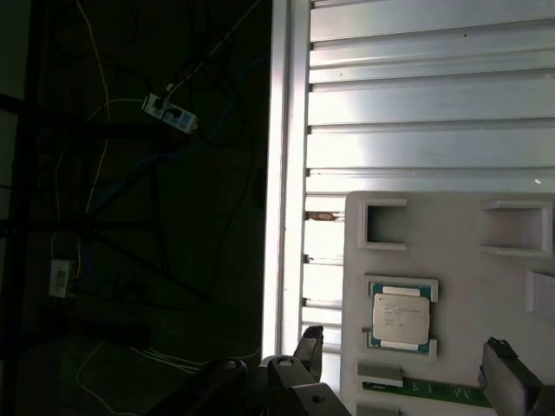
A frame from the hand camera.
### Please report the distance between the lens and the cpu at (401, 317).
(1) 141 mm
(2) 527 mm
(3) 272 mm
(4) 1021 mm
3

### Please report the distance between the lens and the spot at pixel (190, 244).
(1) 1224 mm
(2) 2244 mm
1

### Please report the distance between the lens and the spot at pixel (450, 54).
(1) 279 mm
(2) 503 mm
1

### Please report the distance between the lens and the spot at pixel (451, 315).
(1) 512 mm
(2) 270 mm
2

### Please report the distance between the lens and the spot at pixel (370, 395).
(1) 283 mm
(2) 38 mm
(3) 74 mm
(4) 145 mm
1

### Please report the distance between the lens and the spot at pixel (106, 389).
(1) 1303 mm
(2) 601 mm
1

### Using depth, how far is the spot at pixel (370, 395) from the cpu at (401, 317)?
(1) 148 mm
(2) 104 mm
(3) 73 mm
3

